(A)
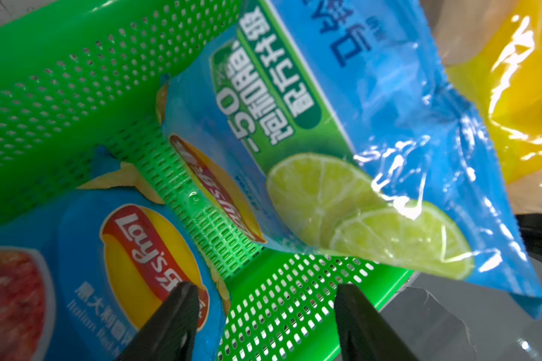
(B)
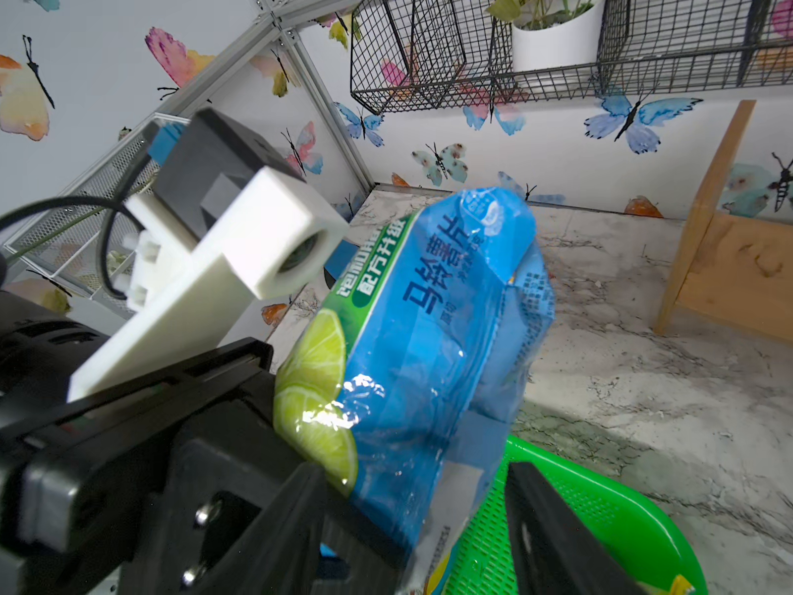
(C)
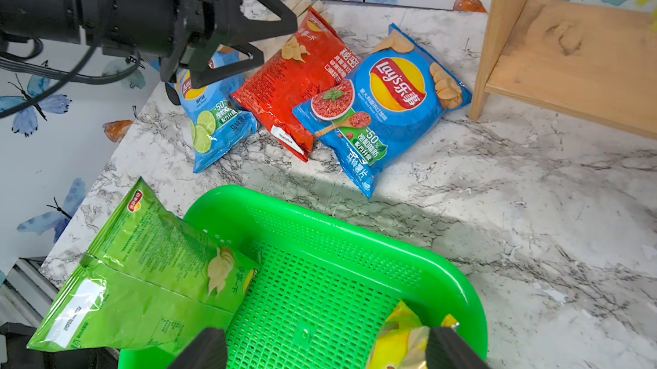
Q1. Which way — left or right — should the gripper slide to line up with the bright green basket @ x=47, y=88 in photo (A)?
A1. left

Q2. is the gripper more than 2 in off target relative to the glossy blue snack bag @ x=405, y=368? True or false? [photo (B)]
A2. false

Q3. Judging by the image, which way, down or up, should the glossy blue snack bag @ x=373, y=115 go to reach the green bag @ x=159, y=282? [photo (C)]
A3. down

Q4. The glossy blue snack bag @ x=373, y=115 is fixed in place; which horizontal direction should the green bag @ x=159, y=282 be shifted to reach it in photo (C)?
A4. right

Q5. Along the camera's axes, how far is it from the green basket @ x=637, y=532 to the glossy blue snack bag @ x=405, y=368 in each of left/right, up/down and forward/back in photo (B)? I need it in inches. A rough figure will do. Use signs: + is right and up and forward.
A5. (-9, 7, -8)

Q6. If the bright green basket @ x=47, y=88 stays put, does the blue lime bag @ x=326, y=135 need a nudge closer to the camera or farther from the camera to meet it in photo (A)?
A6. farther

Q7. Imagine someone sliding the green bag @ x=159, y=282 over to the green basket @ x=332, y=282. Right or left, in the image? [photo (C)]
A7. right

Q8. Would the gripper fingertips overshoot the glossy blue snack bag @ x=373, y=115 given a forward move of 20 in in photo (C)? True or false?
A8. true

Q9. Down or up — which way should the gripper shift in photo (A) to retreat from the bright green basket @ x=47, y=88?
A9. down

